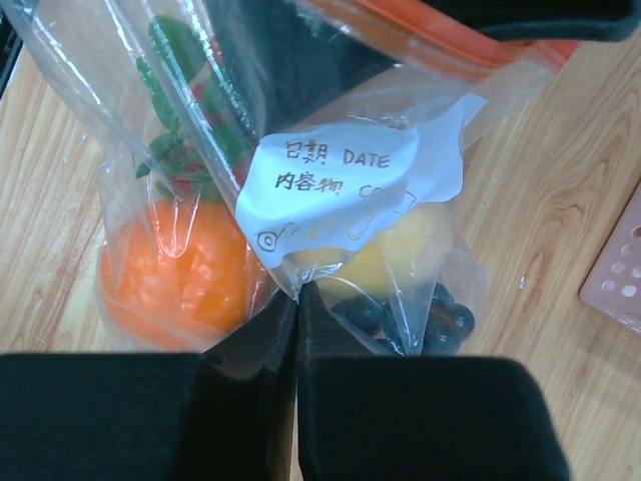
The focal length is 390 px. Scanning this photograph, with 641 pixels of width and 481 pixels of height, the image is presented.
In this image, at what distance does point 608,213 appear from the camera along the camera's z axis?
0.300 metres

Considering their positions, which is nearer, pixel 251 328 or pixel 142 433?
pixel 142 433

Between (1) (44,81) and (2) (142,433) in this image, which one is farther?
(1) (44,81)

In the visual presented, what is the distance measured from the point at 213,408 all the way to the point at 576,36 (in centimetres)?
9.3

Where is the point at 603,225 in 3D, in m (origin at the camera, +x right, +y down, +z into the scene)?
(0.223, -0.009, 0.301)

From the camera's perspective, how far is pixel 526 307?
0.296m

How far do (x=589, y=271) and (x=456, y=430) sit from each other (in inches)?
13.43

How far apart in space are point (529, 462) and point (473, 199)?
0.879ft

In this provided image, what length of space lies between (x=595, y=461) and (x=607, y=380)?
0.073m

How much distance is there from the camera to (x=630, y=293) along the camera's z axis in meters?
0.263

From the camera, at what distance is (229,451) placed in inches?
1.81

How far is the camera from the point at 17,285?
223mm

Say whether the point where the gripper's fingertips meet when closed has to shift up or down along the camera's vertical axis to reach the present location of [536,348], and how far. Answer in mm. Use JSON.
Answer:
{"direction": "down", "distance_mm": 67}

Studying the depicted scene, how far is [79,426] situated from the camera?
0.098ft

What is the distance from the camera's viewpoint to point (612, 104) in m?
0.288

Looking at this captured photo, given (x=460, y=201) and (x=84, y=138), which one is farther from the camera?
(x=460, y=201)

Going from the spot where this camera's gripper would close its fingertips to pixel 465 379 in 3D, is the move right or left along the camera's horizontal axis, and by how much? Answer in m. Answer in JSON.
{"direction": "right", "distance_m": 0.019}

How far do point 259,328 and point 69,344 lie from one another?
199mm

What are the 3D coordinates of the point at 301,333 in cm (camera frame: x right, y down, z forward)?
(-0.4, 2.3, 9.5)

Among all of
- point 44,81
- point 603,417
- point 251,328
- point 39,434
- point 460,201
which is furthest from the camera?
point 603,417

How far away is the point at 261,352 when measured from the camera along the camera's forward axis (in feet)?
0.261

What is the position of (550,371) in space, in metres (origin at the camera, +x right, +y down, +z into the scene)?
(0.186, 0.107, 0.309)

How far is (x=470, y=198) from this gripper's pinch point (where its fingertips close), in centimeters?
17.6

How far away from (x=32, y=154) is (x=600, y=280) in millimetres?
387

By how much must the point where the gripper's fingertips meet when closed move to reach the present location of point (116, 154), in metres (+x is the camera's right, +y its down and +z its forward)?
(-0.108, -0.067, 0.072)

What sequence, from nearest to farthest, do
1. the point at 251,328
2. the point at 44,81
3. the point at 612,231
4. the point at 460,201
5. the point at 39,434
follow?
the point at 39,434, the point at 251,328, the point at 44,81, the point at 460,201, the point at 612,231

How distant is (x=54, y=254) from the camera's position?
0.739 feet
